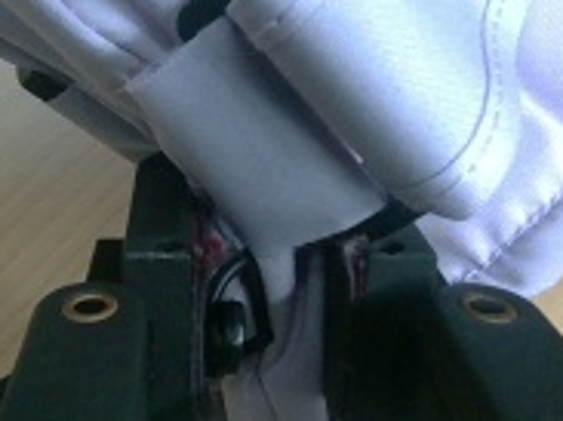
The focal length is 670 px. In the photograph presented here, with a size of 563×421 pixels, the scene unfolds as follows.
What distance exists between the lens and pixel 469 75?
0.078 m

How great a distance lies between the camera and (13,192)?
22.3 centimetres

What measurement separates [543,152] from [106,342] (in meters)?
0.072

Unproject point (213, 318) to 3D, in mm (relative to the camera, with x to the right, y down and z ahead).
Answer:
(-9, 14, 87)

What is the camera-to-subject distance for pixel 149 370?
0.228ft

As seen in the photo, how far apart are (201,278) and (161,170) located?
0.066 ft

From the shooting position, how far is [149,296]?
0.078 meters

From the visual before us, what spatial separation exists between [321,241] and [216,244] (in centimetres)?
1.4

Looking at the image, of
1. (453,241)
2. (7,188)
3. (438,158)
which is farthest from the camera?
(7,188)

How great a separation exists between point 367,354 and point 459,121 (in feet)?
0.098

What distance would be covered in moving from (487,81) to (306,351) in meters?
0.041

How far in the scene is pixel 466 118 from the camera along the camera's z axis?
0.076 meters

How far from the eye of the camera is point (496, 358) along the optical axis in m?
0.069

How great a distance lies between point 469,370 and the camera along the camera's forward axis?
0.068 m

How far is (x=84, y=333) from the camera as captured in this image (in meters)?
0.067

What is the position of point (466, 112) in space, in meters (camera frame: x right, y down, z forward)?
(0.020, -0.011, 0.076)

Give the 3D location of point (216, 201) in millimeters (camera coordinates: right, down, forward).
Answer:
(-8, -1, 84)

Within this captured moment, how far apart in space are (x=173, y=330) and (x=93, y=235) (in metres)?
0.161

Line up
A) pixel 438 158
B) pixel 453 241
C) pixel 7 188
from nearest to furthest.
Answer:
1. pixel 438 158
2. pixel 453 241
3. pixel 7 188

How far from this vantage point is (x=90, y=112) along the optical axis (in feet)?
0.316

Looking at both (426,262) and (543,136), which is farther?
(543,136)

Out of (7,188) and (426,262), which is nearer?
(426,262)
